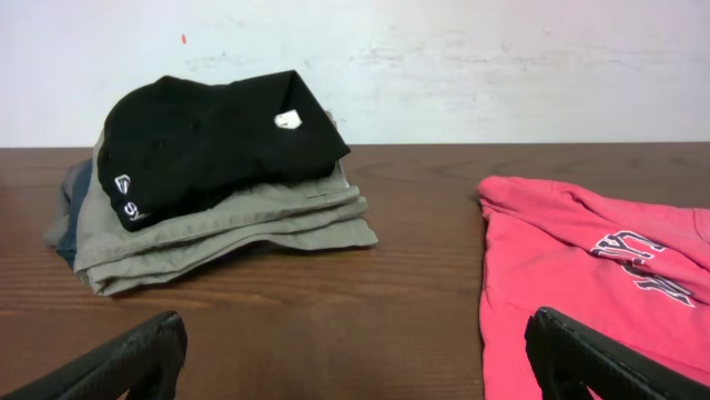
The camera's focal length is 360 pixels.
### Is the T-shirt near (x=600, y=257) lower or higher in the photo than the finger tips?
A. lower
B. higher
B. higher

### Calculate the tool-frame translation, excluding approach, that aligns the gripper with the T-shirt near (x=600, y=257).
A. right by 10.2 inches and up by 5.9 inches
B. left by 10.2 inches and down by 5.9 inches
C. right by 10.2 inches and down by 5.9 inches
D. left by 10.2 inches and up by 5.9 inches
C. right by 10.2 inches and down by 5.9 inches

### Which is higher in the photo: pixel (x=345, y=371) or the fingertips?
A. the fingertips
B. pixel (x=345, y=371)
A. the fingertips

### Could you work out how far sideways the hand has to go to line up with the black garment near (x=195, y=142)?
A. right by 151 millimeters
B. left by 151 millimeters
B. left by 151 millimeters

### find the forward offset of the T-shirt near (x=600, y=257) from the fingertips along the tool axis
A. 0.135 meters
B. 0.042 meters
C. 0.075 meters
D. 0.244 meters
D. 0.244 meters

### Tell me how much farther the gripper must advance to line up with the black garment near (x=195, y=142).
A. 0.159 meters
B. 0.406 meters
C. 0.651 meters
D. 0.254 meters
D. 0.254 meters

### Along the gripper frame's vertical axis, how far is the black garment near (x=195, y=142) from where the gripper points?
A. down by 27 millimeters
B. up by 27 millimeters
A. down by 27 millimeters

